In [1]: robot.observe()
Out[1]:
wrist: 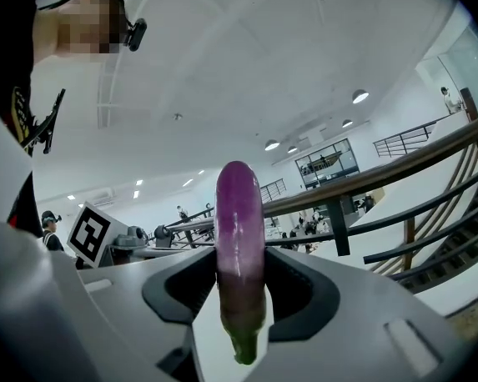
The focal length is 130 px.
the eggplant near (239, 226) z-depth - 0.11 meters
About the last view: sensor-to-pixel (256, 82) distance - 2.55 meters
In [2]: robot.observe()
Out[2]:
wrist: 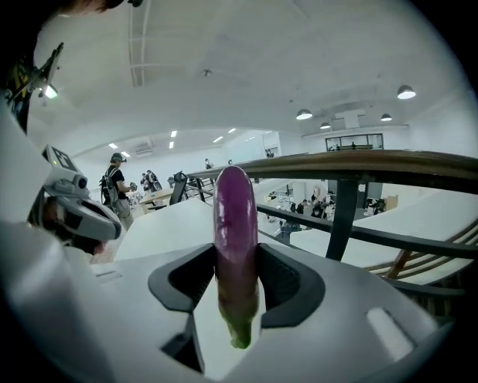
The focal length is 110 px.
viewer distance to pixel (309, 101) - 3.42 meters
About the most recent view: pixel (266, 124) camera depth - 4.02 meters
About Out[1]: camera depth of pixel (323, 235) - 0.50 meters
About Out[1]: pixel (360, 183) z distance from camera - 0.36 meters
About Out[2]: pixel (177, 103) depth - 2.22 meters
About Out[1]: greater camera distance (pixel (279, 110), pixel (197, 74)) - pixel (279, 110)
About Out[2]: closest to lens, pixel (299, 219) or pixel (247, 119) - pixel (299, 219)
